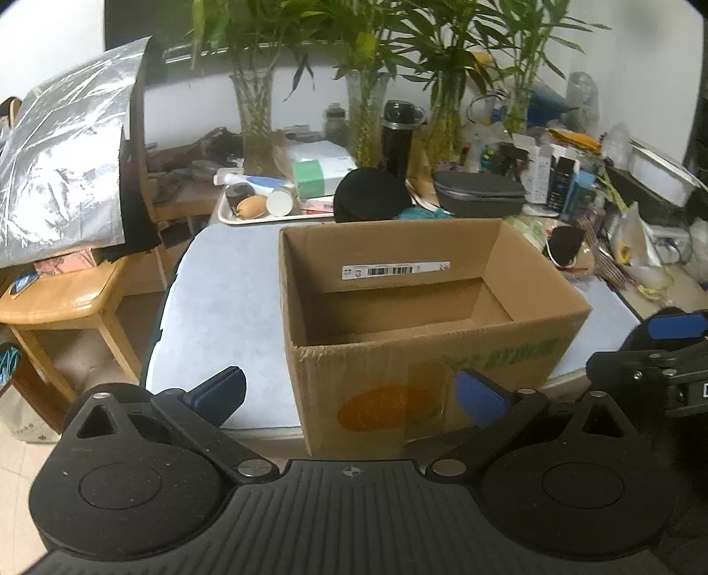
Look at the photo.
pixel (350, 415) distance to camera:
250 millimetres
distance pixel (301, 92) to pixel (255, 30):
609 millimetres
camera-nearest of pixel (255, 30) and pixel (168, 91):
pixel (255, 30)
pixel (197, 178) farther than pixel (573, 235) by:
306 millimetres
